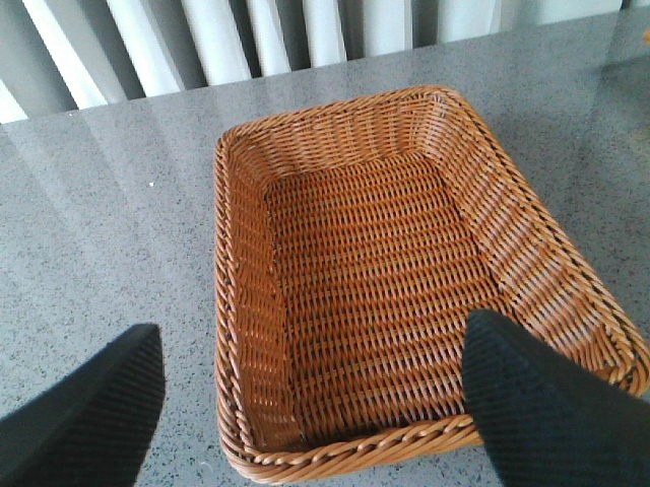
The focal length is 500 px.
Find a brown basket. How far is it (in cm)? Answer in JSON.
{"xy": [378, 217], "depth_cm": 44.6}
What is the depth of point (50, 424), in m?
0.069
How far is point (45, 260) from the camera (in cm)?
47.5
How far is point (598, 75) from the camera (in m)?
0.585
